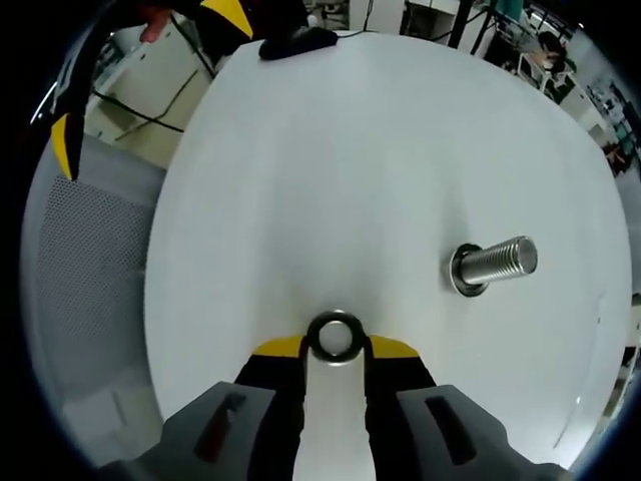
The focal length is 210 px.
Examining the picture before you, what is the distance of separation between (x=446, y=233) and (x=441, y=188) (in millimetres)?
35

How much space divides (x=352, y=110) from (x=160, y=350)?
26.6cm

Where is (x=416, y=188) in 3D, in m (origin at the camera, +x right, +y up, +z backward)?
(0.063, 0.040, -0.139)

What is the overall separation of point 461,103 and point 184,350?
0.352 m

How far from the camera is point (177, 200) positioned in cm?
15.0

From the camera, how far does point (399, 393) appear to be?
0.060 m

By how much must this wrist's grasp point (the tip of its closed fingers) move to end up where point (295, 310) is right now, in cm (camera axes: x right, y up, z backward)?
(-2.4, 2.2, 0.0)

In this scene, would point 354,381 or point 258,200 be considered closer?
point 354,381

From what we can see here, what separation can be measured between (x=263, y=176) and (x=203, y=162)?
68 millimetres

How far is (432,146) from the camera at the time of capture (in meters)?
0.148

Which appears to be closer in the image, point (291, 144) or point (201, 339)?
point (201, 339)

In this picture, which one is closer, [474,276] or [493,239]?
[474,276]

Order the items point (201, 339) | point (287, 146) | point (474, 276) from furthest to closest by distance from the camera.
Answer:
point (287, 146) > point (201, 339) > point (474, 276)

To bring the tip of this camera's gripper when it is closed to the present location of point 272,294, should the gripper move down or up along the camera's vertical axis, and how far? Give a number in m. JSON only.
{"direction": "up", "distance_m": 0.031}

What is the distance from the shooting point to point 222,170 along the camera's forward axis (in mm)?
153

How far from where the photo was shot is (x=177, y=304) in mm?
130

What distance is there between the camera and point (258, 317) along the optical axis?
0.126m

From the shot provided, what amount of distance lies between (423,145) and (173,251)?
220 millimetres

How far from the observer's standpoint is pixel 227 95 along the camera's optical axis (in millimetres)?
179

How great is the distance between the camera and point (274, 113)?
164 mm

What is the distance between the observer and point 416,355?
83 mm

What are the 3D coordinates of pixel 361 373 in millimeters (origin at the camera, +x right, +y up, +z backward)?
(21, -80, -114)

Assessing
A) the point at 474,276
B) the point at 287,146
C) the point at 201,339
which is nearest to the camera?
the point at 474,276

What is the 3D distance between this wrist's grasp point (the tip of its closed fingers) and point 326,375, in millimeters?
22

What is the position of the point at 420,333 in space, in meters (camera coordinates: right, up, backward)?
(0.058, -0.056, -0.118)

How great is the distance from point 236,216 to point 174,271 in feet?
0.228

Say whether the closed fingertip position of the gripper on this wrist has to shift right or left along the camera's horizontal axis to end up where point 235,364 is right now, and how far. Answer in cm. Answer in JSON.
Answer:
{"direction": "left", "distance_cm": 6.7}
